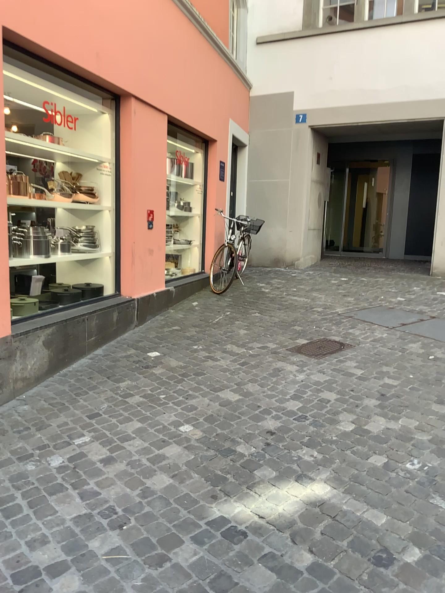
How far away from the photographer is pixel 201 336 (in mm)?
4648

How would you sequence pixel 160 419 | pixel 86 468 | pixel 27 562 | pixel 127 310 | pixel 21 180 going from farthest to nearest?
pixel 127 310 > pixel 21 180 > pixel 160 419 > pixel 86 468 > pixel 27 562

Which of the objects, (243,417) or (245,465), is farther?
(243,417)

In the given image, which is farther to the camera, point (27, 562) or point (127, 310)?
point (127, 310)

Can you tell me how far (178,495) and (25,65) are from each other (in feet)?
10.2

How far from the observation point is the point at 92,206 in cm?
475

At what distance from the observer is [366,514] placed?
2049 mm

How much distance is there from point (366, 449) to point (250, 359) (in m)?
1.56

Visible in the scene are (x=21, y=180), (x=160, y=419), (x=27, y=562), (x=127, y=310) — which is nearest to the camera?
(x=27, y=562)

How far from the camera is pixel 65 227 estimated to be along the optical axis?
4547mm

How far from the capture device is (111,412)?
3.06m

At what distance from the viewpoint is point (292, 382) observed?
11.4ft

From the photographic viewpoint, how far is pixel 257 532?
6.43ft

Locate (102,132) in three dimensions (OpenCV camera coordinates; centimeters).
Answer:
(-116, -155, 471)

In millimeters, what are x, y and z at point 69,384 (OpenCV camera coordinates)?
(-1089, 635, 3496)

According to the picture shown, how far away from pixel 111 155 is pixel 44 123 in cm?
106

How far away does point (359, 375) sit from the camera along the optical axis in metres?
3.57

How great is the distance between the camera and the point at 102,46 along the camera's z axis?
396cm

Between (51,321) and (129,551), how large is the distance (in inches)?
84.6

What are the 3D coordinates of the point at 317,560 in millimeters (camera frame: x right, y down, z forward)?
(344, 974, 1809)

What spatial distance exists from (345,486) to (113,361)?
2.27 meters

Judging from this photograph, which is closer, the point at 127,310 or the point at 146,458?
the point at 146,458

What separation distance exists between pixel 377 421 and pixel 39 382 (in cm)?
230
